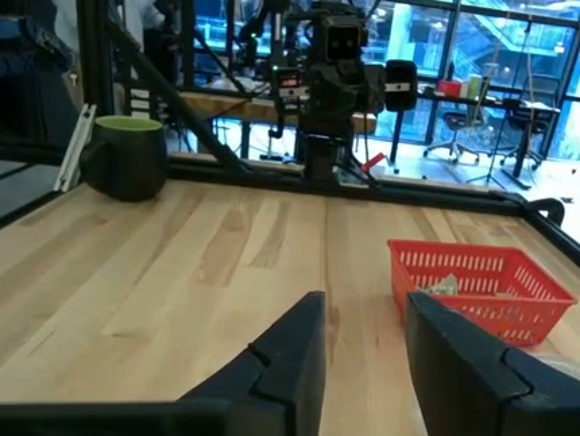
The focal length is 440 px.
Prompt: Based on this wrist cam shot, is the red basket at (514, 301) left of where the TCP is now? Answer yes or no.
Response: no

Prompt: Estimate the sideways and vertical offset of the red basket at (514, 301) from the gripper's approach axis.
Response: right 5.6 inches, down 4.8 inches

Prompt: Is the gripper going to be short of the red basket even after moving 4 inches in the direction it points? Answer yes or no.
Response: yes

